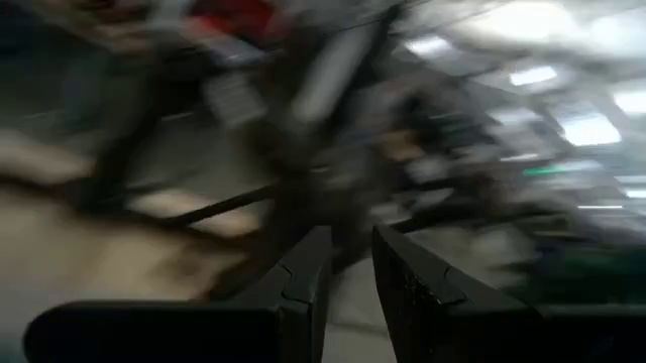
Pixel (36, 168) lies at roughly 693 millimetres from the camera.
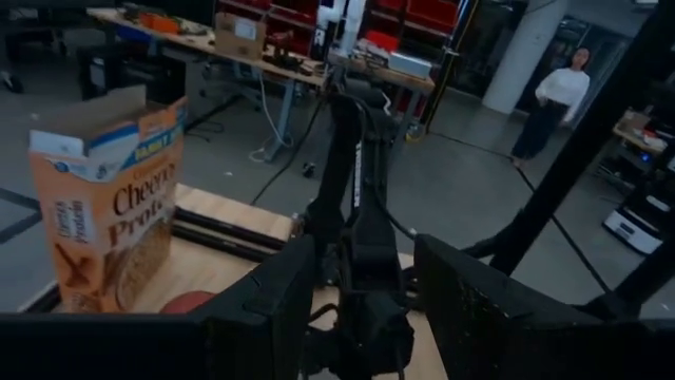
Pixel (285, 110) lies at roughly 2955 millimetres from the camera.
